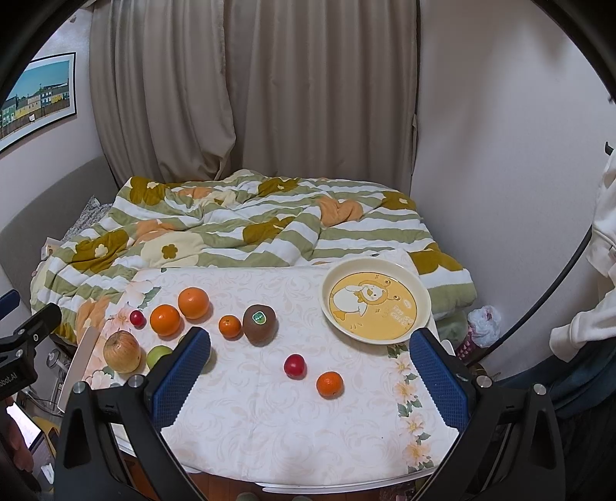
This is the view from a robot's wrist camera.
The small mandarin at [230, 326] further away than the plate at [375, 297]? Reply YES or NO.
NO
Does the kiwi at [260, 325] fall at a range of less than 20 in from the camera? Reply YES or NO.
YES
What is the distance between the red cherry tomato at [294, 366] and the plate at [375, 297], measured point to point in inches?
Approximately 8.0 in
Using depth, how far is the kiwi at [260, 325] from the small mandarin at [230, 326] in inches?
Approximately 2.0 in
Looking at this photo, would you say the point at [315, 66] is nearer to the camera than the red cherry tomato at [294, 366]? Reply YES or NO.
NO
